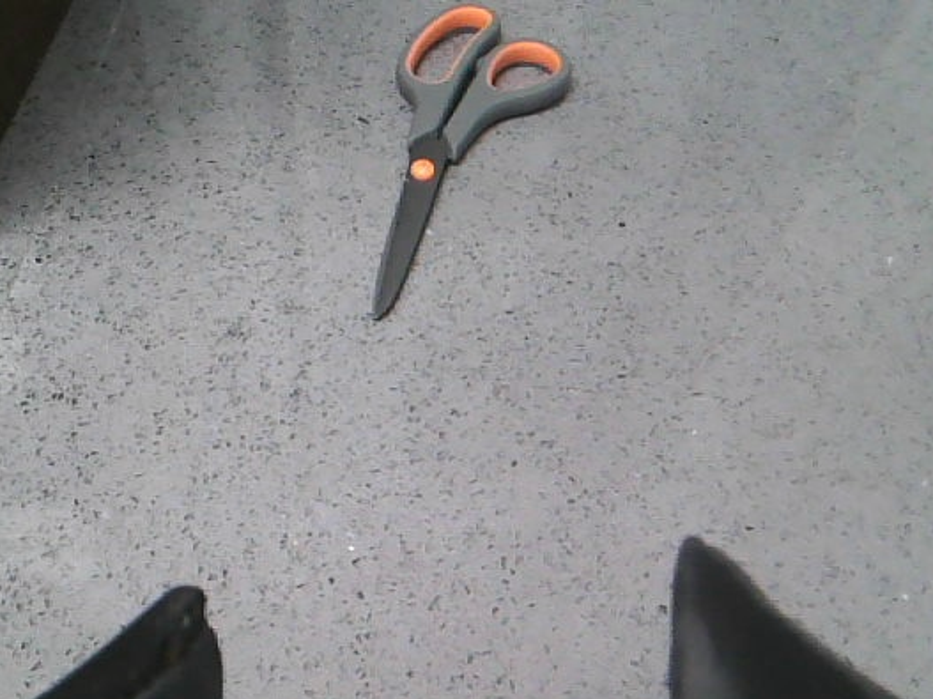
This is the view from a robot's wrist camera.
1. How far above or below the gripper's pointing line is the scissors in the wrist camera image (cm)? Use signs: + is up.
+5.9
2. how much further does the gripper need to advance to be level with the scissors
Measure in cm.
32.0
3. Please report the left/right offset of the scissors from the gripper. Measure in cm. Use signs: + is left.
-0.7
